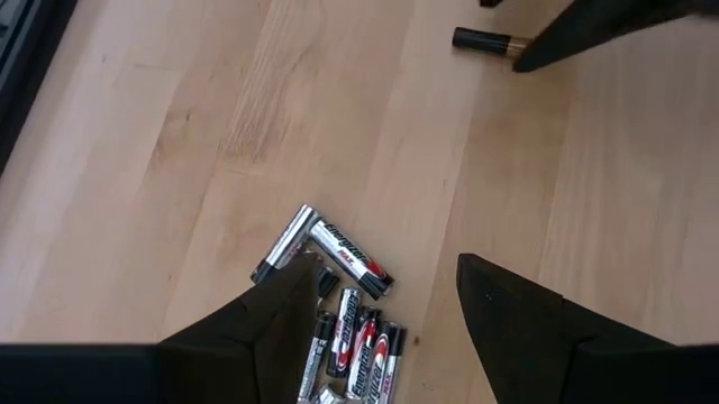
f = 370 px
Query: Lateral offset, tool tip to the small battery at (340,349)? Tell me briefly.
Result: From here, 2.1 centimeters left.
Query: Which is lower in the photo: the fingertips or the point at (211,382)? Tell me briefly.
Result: In the photo, the point at (211,382) appears lower than the fingertips.
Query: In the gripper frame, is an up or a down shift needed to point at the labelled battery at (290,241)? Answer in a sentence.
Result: It's down.
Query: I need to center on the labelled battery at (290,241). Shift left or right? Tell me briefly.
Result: My answer: left.
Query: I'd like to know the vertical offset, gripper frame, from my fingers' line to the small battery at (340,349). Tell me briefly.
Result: 7.4 centimeters down in the wrist view.
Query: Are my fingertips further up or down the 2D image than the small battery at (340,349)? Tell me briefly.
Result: In the 2D image, the fingertips appear further up.
